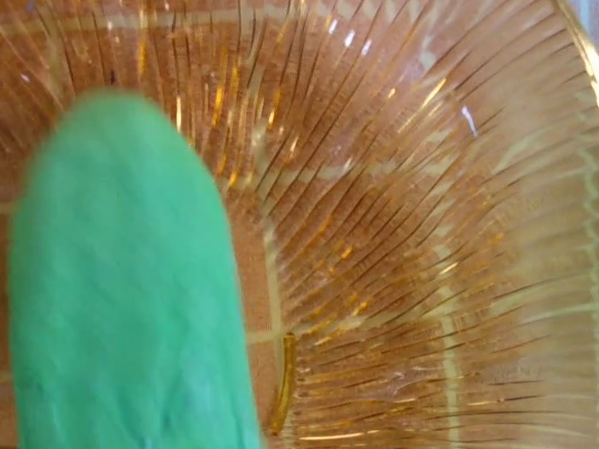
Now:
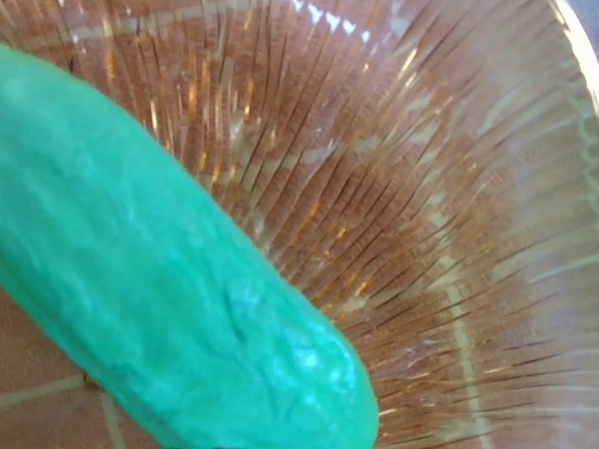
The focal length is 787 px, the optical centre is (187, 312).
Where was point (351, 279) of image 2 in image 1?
[351, 298]
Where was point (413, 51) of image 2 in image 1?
[439, 84]
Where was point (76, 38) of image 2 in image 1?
[111, 26]
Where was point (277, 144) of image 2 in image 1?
[295, 156]
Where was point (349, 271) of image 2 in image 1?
[351, 290]
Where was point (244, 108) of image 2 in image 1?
[268, 116]
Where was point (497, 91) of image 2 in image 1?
[516, 132]
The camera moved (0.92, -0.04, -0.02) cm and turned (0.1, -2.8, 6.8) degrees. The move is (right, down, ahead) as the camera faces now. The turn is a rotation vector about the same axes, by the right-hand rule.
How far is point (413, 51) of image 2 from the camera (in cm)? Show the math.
Same point in image 1: (439, 84)
Lens distortion: small
Without the rotation = (439, 84) rotated by (-0.1, 2.8, -6.8) degrees = (452, 51)
Shift in x = 452 - 413 = 39 px
Pixels from centre = 452 - 187 = 265 px
Depth = (focal length · move right - pixels from centre · move ahead) / shift = (787 · 0.92 - 265 · (-0.02)) / 39 = (724.04 - (-5.3)) / 39 = 729.34 / 39 = 18.7 cm
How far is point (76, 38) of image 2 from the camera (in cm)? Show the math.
Same point in image 1: (111, 26)
Lens distortion: small
Without the rotation = (111, 26) rotated by (-0.1, 2.8, -6.8) degrees = (117, 38)
Shift in x = 117 - 76 = 41 px
Pixels from centre = 117 - 187 = -70 px
Depth = (focal length · move right - pixels from centre · move ahead) / shift = (787 · 0.92 - (-70) · (-0.02)) / 41 = (724.04 - 1.4) / 41 = 722.64 / 41 = 17.6 cm
